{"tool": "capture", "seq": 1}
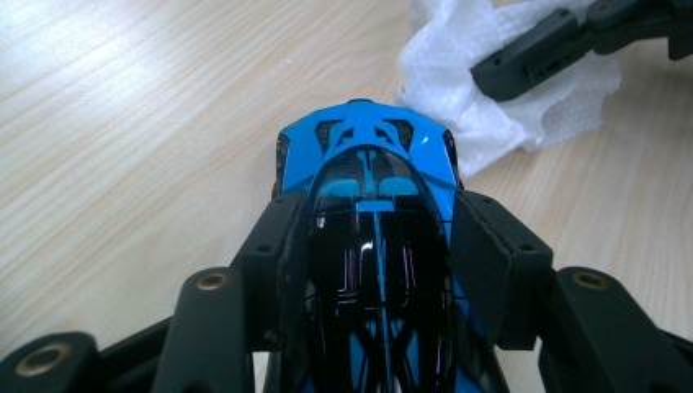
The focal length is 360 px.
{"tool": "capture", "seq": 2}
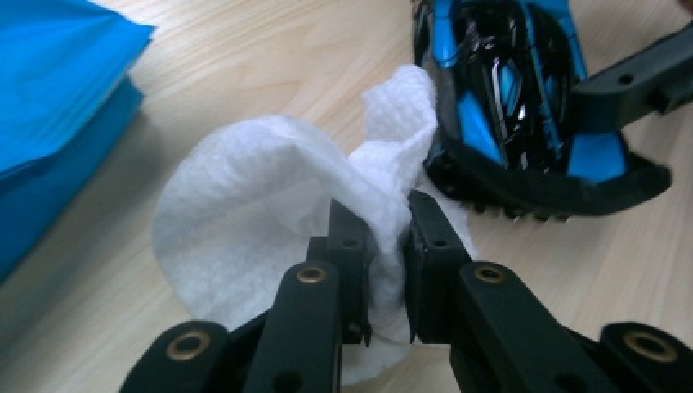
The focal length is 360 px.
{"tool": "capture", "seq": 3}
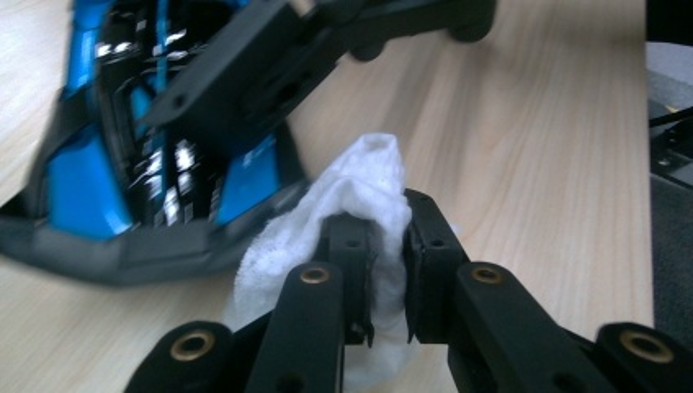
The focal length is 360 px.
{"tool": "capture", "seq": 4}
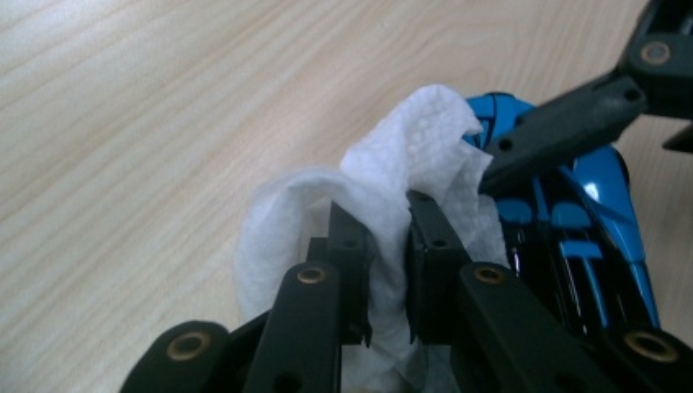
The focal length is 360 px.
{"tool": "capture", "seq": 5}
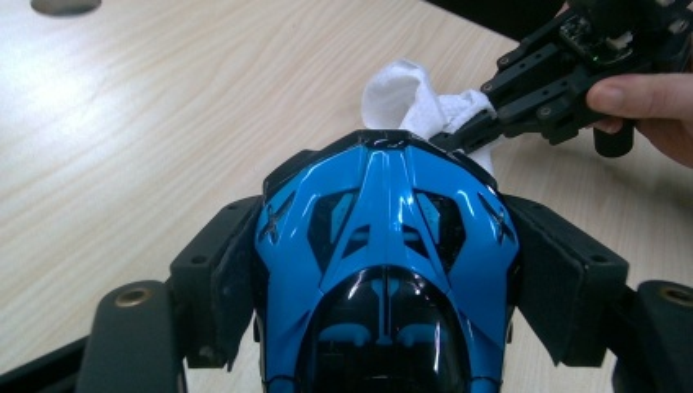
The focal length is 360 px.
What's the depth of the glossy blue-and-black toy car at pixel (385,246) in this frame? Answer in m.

0.074m

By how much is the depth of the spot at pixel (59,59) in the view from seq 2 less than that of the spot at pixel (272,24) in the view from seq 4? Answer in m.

0.051m

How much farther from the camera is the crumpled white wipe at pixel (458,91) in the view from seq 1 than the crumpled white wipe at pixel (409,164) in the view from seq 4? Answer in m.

0.056m

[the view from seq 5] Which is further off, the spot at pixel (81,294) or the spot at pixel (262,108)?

the spot at pixel (262,108)

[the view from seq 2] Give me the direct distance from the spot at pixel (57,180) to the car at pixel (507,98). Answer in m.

0.137m

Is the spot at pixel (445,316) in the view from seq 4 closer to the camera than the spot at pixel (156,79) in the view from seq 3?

yes

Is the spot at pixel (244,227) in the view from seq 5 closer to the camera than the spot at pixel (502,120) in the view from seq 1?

yes

